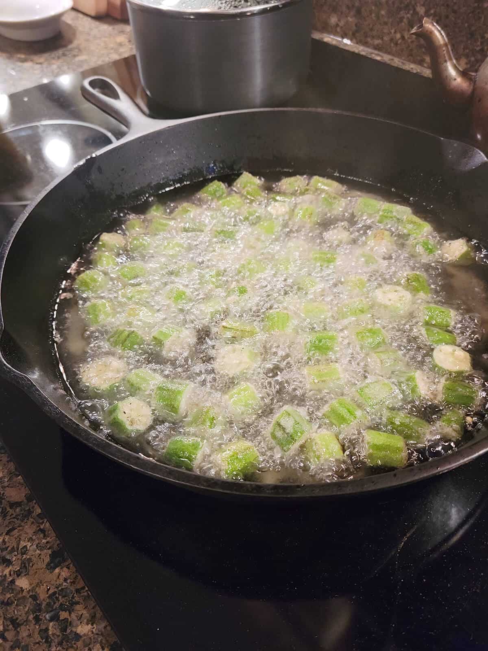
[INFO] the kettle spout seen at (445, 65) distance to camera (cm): 54.2
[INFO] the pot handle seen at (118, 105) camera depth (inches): 21.0
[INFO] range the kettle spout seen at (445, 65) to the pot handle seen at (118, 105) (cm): 25.3
